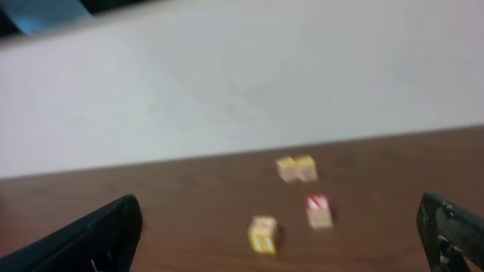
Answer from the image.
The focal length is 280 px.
(1) Find the offset of the block located at (263,228) from the fingertip point, expressed in the gripper frame. Roughly is fine.
Solution: Go 1 cm left, 22 cm down and 20 cm forward.
